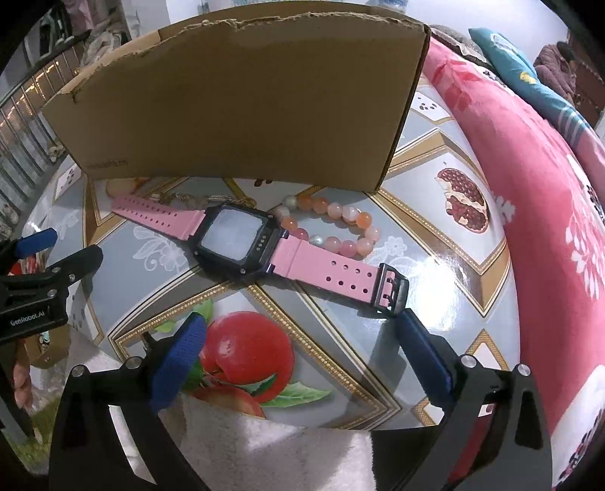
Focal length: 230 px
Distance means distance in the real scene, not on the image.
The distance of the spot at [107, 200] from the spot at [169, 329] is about 147 mm.
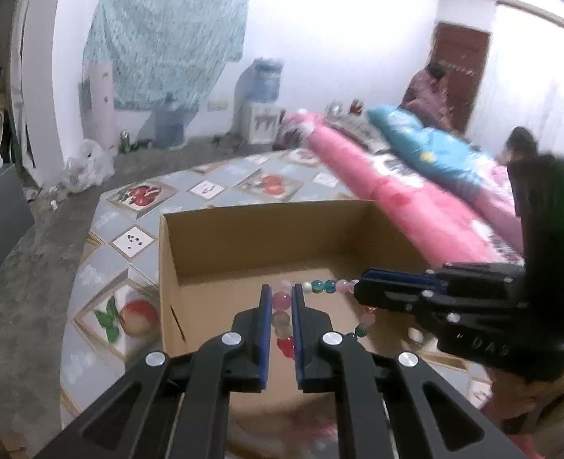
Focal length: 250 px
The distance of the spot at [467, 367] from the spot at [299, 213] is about 367 mm.
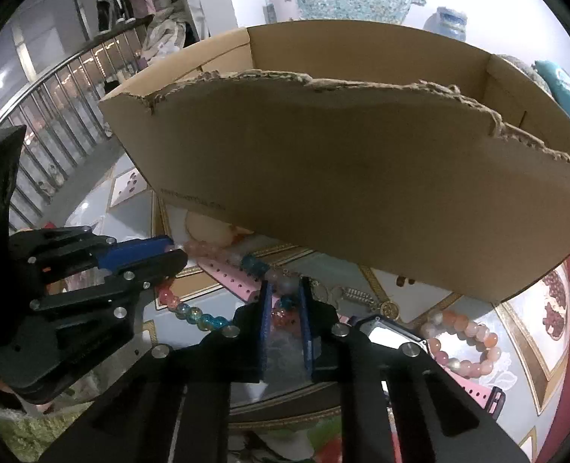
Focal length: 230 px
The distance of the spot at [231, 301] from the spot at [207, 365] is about 75 mm.
